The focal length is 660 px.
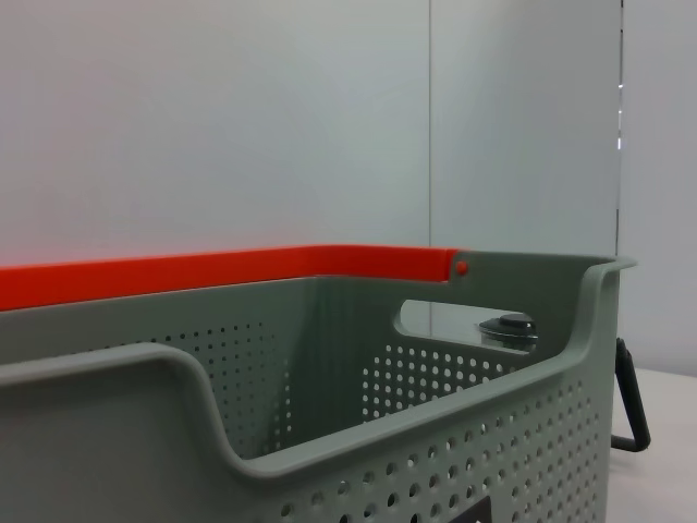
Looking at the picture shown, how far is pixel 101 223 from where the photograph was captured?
16.44 inches

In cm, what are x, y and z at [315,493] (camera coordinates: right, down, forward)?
(-0.8, 6.5, 19.2)

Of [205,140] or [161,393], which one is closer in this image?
[161,393]

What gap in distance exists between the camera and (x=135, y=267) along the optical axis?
42.1 cm

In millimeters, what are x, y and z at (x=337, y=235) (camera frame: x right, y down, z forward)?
(-4, -26, 559)

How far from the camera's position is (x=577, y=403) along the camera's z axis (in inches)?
12.05

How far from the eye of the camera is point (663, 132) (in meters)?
0.86

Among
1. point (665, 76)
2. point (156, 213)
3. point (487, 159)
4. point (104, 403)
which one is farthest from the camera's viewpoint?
point (665, 76)

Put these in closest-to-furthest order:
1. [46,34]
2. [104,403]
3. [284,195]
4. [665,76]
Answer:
1. [104,403]
2. [46,34]
3. [284,195]
4. [665,76]

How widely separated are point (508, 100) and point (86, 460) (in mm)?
655

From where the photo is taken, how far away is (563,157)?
31.83 inches

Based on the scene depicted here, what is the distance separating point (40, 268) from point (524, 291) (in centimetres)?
28.5

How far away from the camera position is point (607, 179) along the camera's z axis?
892 millimetres

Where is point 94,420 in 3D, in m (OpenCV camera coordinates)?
(-0.055, 0.034, 0.148)

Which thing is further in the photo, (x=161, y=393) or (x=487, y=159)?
(x=487, y=159)

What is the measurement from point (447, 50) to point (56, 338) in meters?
0.45

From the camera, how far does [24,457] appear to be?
13.9 cm

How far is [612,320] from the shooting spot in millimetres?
333

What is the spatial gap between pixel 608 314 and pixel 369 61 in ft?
1.10

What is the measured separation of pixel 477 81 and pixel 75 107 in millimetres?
417

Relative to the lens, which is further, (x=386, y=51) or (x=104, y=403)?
(x=386, y=51)

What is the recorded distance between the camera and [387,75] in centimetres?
58.7
